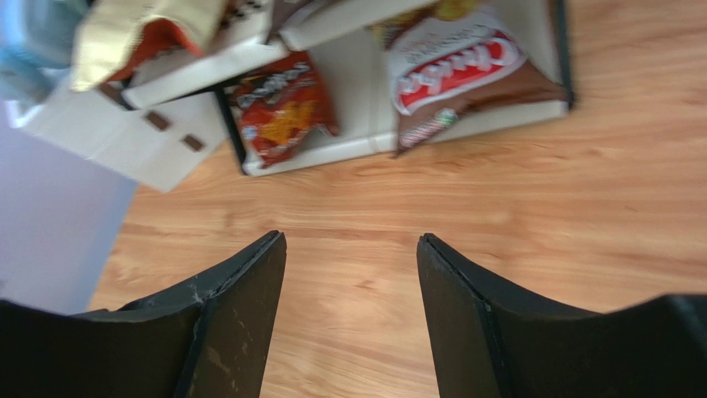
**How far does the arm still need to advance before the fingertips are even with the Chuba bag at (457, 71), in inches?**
approx. 9.9 in

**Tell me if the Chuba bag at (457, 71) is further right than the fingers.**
yes

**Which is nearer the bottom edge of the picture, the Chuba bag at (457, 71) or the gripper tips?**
the gripper tips

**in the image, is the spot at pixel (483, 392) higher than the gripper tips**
no

